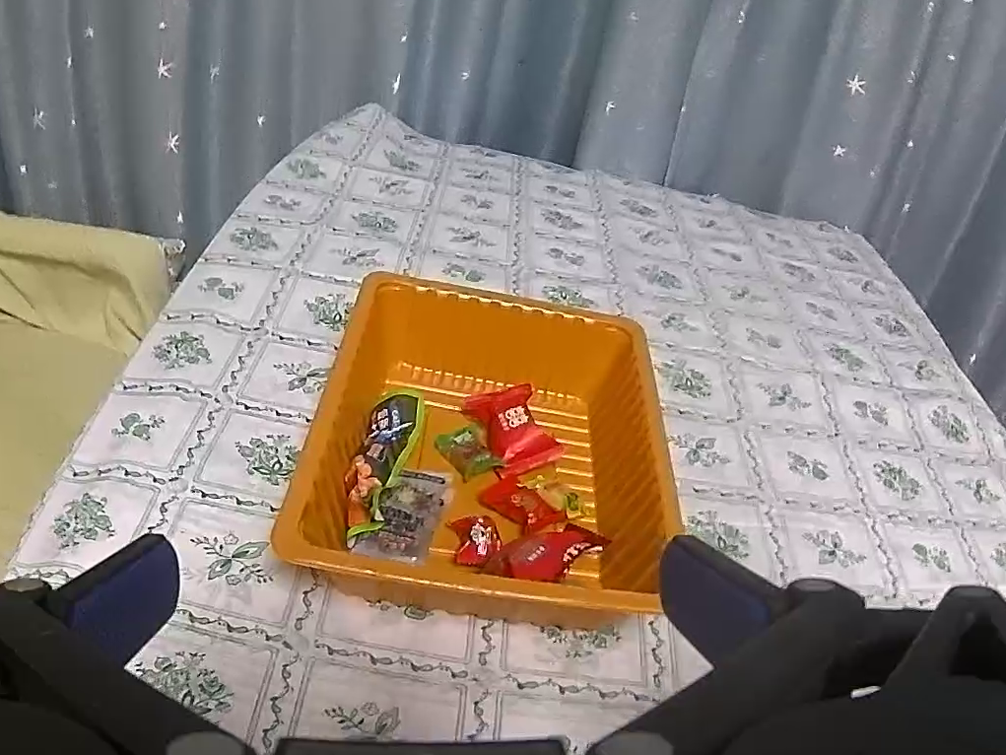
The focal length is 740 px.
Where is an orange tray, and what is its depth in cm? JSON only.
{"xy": [441, 341], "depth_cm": 56.6}
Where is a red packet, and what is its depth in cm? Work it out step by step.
Pixel: (518, 439)
Edges: (493, 392), (532, 467)
Size in pixels = sqrt((532 - 493)**2 + (467 - 392)**2) = 85 px
True size ~ 5.9 cm
Depth = focal length * true size / size in pixels = 740 * 5.9 / 85 = 51.4 cm
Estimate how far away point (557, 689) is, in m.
0.370
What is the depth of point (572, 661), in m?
0.384
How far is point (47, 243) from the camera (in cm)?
104.8
